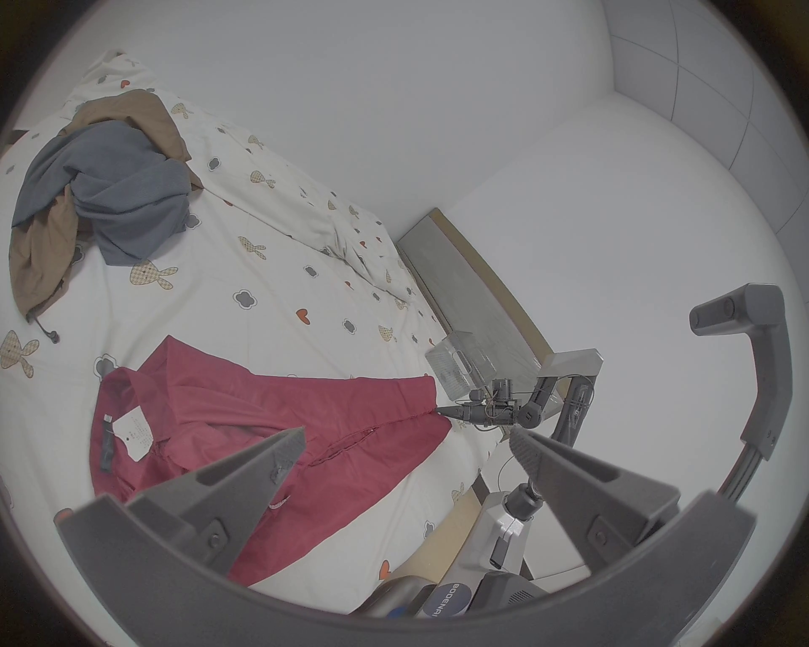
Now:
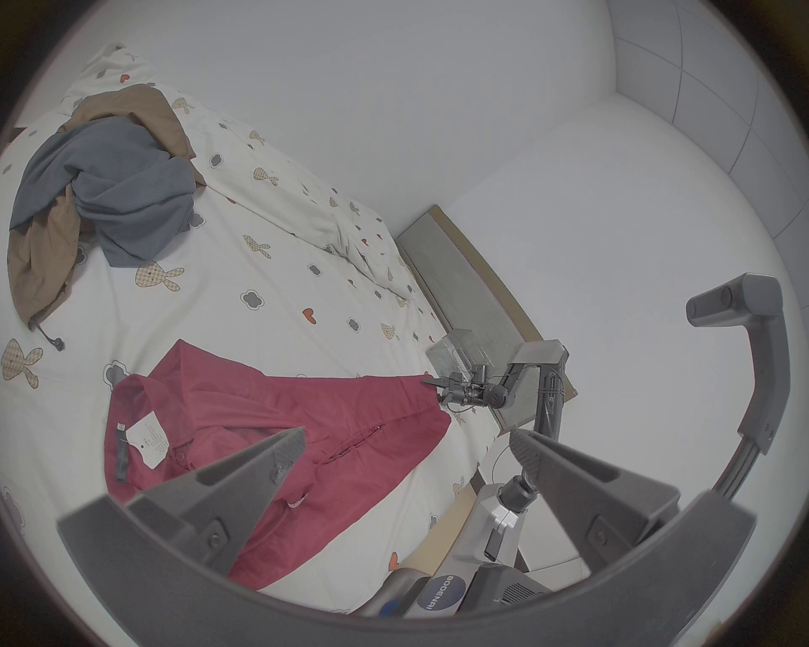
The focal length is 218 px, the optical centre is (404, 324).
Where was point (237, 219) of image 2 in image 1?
[233, 221]
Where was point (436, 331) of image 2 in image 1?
[436, 334]
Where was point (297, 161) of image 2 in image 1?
[296, 166]
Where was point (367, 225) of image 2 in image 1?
[366, 228]
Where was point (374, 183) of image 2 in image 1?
[373, 186]
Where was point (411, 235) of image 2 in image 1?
[411, 238]
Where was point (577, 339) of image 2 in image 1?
[581, 341]
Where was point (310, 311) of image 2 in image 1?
[304, 312]
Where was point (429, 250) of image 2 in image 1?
[429, 253]
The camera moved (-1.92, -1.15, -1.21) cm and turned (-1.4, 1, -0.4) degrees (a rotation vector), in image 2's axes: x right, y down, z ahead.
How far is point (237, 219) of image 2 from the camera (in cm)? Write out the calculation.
In image 1: (233, 221)
Lens distortion: too large to triangulate
Depth ≈ 42.6 cm
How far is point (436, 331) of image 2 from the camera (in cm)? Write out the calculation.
In image 1: (436, 334)
Lens distortion: small
Corrected for the turn = (436, 334) rotated by (1.4, -1, 0.4) degrees = (432, 329)
Disparity in x = 432 - 436 = -4 px, too small to triangulate
Depth ≈ 112.3 cm
